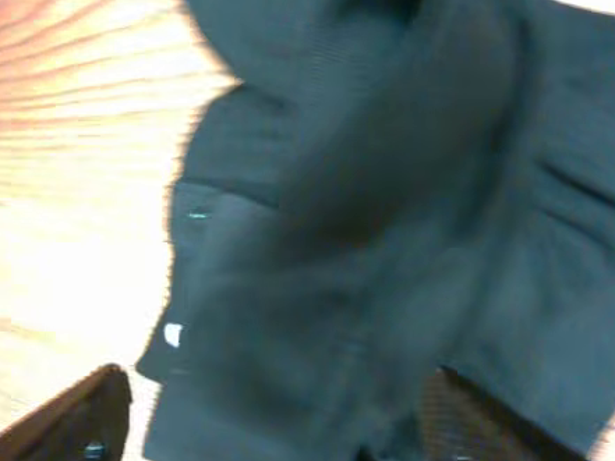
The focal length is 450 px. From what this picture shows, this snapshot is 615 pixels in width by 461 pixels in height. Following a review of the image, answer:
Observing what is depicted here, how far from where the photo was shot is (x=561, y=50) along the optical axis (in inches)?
7.70

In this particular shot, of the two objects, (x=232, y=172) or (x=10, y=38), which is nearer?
(x=232, y=172)

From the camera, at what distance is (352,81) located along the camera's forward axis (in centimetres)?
16.6

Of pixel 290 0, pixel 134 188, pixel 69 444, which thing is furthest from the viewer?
pixel 134 188

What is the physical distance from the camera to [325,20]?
0.168 meters

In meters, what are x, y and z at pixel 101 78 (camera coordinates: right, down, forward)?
(-0.114, -0.084, 0.241)

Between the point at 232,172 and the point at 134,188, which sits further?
the point at 134,188

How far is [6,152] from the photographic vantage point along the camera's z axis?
255mm

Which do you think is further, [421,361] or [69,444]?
[421,361]

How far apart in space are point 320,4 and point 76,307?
207 millimetres

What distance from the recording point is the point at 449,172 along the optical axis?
0.616ft

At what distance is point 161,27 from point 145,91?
35 mm

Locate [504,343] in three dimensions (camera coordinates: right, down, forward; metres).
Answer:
(0.083, 0.048, 0.198)

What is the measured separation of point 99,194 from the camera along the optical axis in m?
0.245

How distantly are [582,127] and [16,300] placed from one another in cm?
30.9

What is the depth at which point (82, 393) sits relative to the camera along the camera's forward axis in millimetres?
74

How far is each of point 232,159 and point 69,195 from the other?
126mm

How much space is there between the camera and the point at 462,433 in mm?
78

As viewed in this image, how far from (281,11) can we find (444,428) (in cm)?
15.3

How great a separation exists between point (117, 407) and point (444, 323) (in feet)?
0.470

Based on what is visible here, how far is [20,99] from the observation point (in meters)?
0.251

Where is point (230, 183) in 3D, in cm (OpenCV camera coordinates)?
(-3.1, -1.9, 18.0)

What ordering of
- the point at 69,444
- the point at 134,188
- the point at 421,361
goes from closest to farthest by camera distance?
1. the point at 69,444
2. the point at 421,361
3. the point at 134,188
